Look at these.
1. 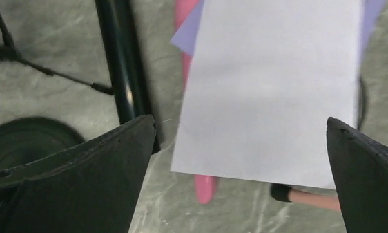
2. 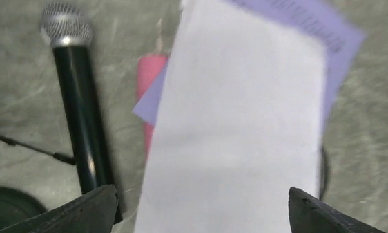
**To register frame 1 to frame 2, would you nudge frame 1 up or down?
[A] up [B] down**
B

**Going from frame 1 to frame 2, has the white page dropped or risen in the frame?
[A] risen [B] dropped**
B

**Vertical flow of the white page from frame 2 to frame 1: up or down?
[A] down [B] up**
B

